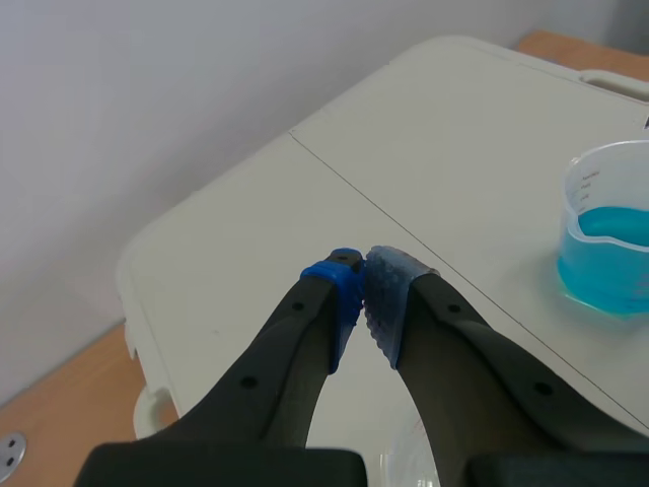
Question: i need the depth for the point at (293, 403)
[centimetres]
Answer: Approx. 7.1 cm

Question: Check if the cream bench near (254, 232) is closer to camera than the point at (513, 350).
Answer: No

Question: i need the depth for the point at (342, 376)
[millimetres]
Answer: Approx. 308 mm

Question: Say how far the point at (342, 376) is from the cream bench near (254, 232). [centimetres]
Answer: Approx. 19.0 cm

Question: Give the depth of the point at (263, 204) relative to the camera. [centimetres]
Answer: Approx. 45.0 cm

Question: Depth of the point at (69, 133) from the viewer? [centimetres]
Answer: Approx. 50.5 cm

